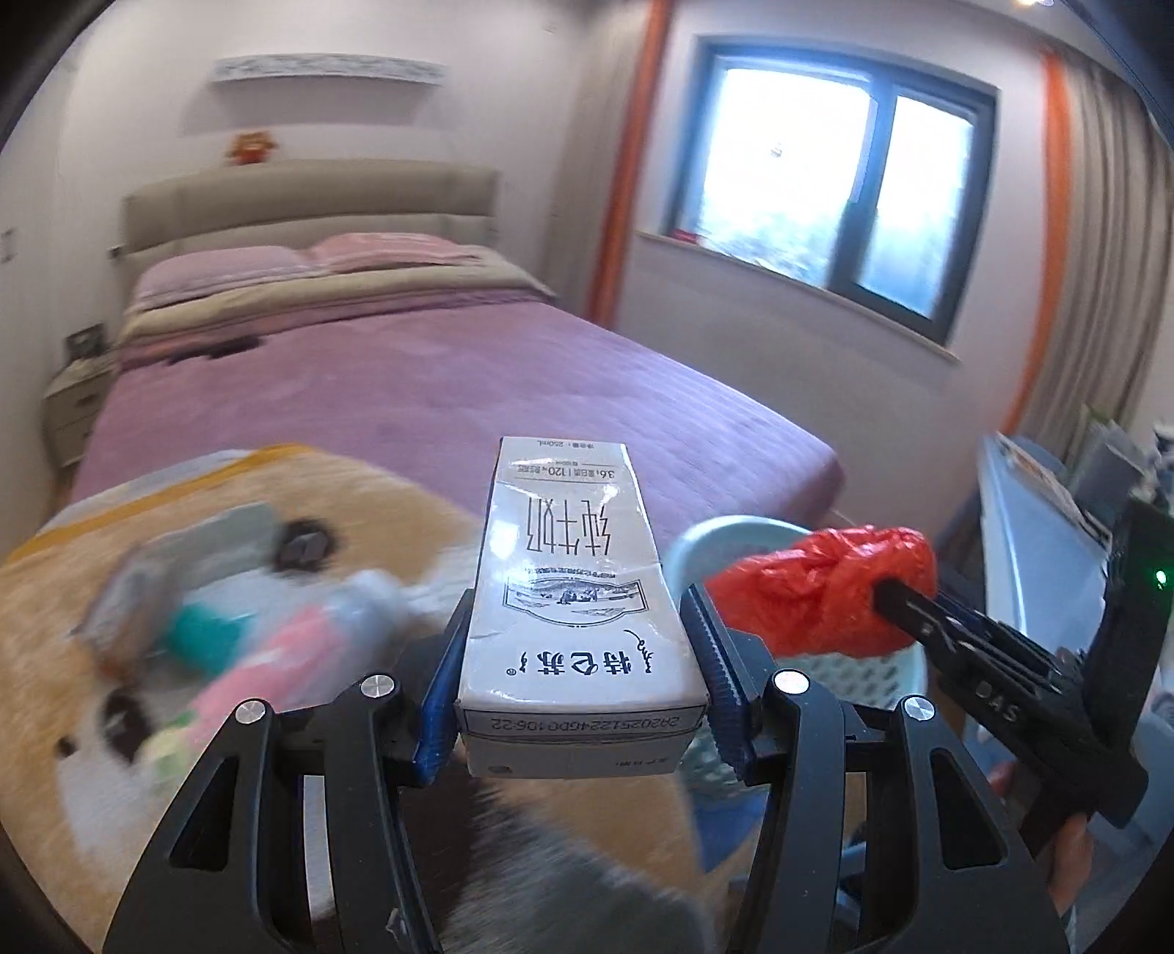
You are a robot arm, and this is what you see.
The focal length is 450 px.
Q: From which side should air be blown at the red plastic bag near (x=805, y=597) to move it away from the photo's middle, left or right?
A: Left.
Q: Which way should the red plastic bag near (x=805, y=597) be pushed to move it toward the middle of the photo, right or left?
A: Left.
